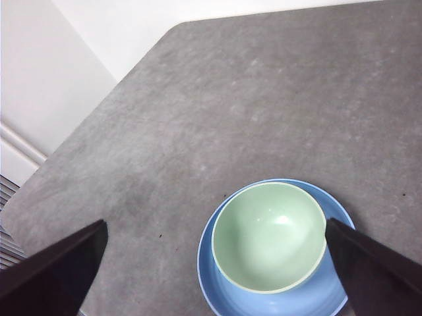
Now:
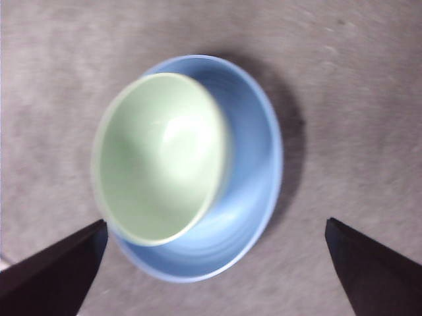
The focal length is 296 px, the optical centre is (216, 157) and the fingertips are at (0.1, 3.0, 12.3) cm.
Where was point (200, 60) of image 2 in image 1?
[304, 185]
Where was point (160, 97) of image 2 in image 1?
[272, 198]
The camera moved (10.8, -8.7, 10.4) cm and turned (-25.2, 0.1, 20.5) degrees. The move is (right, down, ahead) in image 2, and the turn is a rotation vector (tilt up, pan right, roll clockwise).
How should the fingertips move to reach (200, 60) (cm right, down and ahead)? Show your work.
Match in image 1: (304, 185)
Lens distortion: small
Without the rotation = (304, 185) rotated by (25.2, -0.1, -20.5) degrees = (291, 17)
Disparity in x = 291 - 200 = 91 px
Pixels from centre = 291 - 216 = 75 px
Depth = (focal length * move right - pixels from centre * move ahead) / disparity = (296 * 10.8 - 75 * 10.4) / 91 = (3196.8 - 780) / 91 = 2416.8 / 91 = 26.6 cm
Right of the camera = (x - centre x) * depth / focal length = (200 - 216) * 26.6 / 296 = -1.4 cm
Down from the camera = (y - centre y) * depth / focal length = (60 - 157) * 26.6 / 296 = -8.7 cm
From the fingertips = (right, down, depth) - fingertips = (-1.4, -8.7, 26.6) - (0.1, 3.0, 12.3) = (-1.5, -11.7, 14.3) cm
Between the fingers? no
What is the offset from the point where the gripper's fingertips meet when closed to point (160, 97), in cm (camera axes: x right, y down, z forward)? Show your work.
Match in image 1: (272, 198)
Lens distortion: small
Without the rotation = (272, 198) rotated by (25.2, -0.1, -20.5) degrees = (262, 44)
Disparity in x = 262 - 160 = 102 px
Pixels from centre = 262 - 216 = 46 px
Depth = (focal length * move right - pixels from centre * move ahead) / disparity = (296 * 10.8 - 46 * 10.4) / 102 = (3196.8 - 478.4) / 102 = 2718.4 / 102 = 26.7 cm
Right of the camera = (x - centre x) * depth / focal length = (160 - 216) * 26.7 / 296 = -5.1 cm
Down from the camera = (y - centre y) * depth / focal length = (97 - 157) * 26.7 / 296 = -5.4 cm
From the fingertips = (right, down, depth) - fingertips = (-5.1, -5.4, 26.7) - (0.1, 3.0, 12.3) = (-5.2, -8.4, 14.4) cm
Between the fingers? no
